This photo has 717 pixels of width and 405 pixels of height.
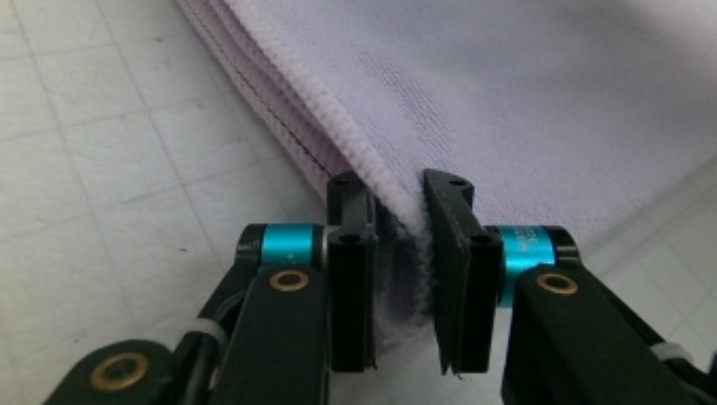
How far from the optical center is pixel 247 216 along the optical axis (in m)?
0.111

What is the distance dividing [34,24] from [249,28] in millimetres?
63

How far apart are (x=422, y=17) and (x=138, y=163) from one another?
0.118m

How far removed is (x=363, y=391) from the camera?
0.100 m

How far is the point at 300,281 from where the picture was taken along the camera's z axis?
2.77 inches

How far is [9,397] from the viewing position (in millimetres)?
78

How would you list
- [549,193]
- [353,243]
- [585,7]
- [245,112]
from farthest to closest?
[585,7]
[549,193]
[245,112]
[353,243]

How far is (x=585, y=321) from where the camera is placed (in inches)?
2.42

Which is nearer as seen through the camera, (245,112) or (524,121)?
(245,112)

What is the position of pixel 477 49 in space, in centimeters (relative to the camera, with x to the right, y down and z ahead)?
(4.6, -5.9, 17.6)

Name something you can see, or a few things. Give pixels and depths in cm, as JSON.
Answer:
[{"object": "towel", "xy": [540, 72], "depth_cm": 18.2}]

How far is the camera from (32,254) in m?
0.090

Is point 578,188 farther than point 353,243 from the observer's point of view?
Yes

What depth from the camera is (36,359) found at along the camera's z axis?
0.082 m

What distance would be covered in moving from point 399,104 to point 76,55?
8.7 centimetres

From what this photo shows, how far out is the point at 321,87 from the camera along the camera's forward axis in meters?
0.095

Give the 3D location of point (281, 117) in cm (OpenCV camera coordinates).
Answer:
(-1.9, -2.1, 11.0)

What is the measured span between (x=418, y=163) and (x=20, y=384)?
0.297ft
